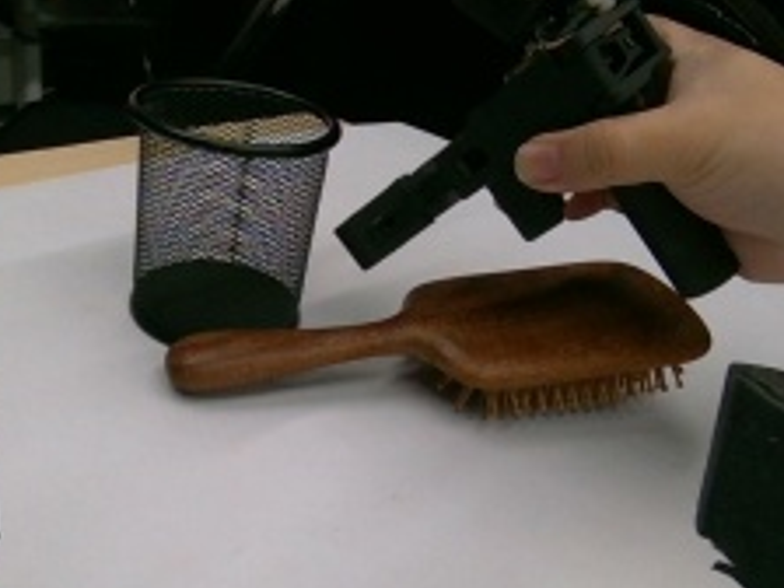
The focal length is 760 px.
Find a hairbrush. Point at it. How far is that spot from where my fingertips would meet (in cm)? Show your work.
Where the fingertips would meet: pixel (364, 405), depth: about 11.2 cm
Hairbrush: pixel (502, 330), depth: about 33.0 cm
Forward = object depth - fingertip depth = 33.0 - 11.2 = 21.8 cm
Right of the fingertips: about 7.9 cm
Down from the fingertips: about -2.9 cm
Total distance = sqrt(forward^2 + right^2 + down^2) = sqrt(21.8^2 + 7.9^2 + (-2.9)^2) = 23.4 cm
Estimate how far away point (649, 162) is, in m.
0.250
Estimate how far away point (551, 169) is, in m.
0.260
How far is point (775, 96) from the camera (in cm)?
24.9
